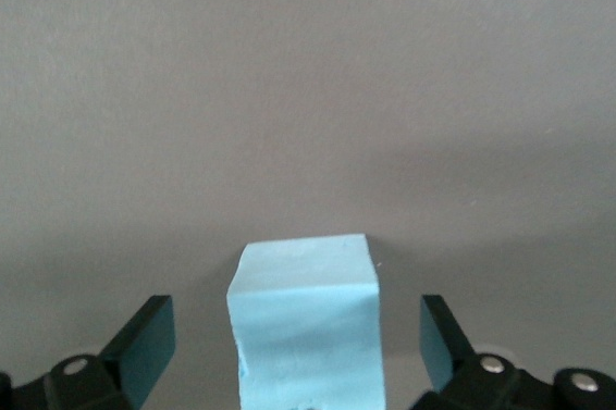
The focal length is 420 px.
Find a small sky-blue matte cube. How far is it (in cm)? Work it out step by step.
Position in the image: (308, 330)
Opposite edges: (233, 333), (378, 324)
Span in pixels = √((378 - 233)² + (333 - 324)²) = 145 px
Physical span ≈ 5.7 cm
Depth = focal length × physical span / span in pixels = 420 × 5.7 / 145 = 16.5 cm
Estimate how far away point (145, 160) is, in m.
0.21
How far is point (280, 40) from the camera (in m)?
0.21
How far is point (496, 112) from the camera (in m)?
0.22
